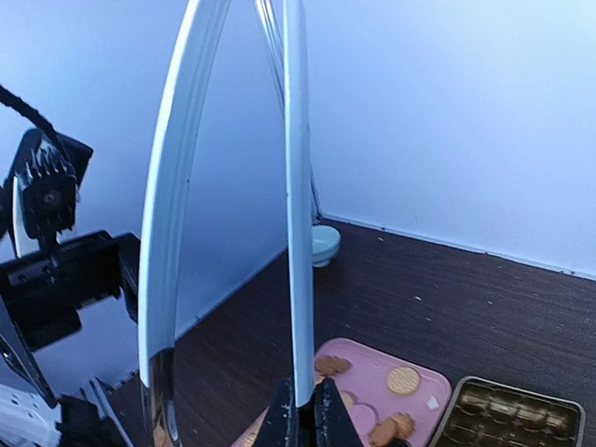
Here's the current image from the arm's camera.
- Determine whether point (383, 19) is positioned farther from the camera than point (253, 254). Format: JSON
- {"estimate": false}
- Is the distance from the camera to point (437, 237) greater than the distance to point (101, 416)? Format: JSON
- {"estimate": true}
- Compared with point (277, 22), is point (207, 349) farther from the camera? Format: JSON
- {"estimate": false}
